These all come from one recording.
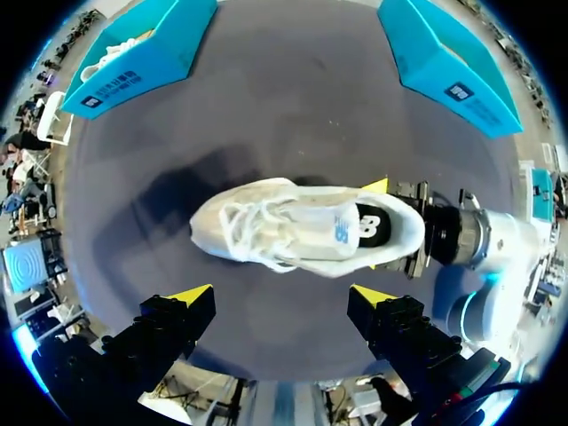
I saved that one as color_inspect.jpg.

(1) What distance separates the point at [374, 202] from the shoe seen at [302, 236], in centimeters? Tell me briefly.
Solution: About 9.2 cm, straight-line.
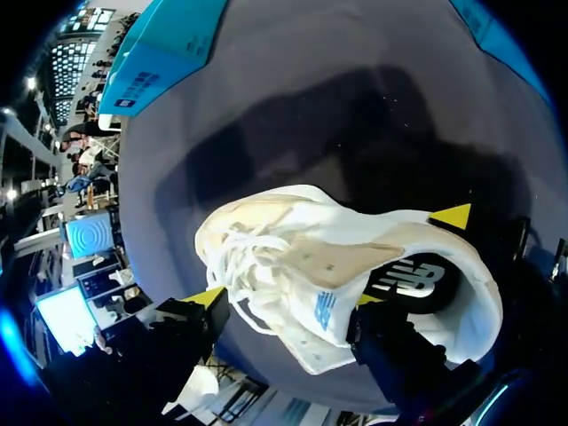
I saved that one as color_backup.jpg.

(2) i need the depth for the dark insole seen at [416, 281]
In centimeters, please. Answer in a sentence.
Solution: I'd say 11.6 cm.
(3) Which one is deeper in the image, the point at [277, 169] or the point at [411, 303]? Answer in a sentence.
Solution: The point at [277, 169] is the farther one.
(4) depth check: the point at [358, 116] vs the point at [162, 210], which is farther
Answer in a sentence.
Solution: That would be the point at [162, 210].
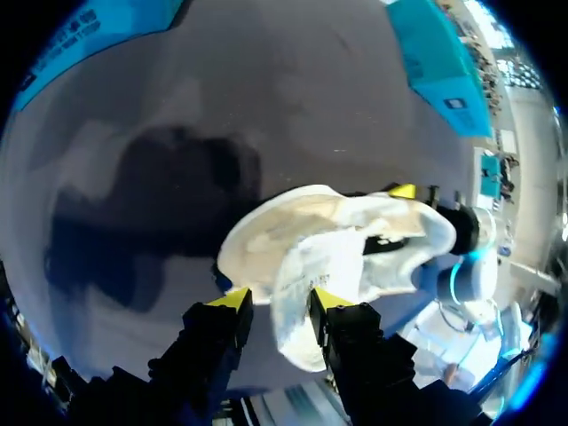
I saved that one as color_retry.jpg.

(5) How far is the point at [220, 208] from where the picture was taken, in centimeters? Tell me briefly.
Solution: About 17.8 cm from the camera.
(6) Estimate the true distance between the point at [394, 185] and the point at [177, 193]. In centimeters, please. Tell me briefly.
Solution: Estimated: 29.8 cm.
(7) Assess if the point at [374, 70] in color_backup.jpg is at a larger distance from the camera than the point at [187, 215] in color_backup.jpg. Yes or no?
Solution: No
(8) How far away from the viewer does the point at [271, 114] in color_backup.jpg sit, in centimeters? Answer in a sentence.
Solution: It's about 18.8 cm away.
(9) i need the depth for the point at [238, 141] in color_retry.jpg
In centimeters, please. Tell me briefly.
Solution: Maybe 16.9 cm.
